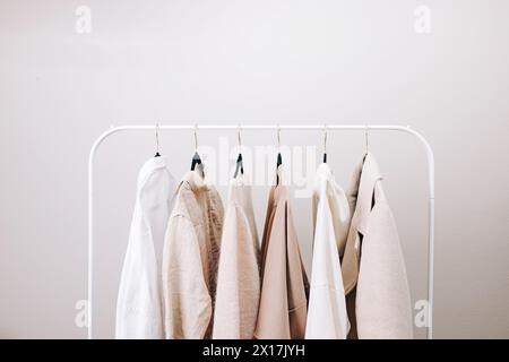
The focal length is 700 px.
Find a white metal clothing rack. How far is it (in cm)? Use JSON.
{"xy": [277, 128], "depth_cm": 213.0}
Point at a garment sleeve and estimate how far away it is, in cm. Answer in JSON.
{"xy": [183, 283], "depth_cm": 196.6}
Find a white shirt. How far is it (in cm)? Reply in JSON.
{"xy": [145, 256], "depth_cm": 201.1}
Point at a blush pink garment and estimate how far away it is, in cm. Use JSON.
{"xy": [373, 263], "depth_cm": 195.5}
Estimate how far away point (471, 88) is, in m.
2.785
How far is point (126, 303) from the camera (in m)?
1.999
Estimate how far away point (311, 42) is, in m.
2.801
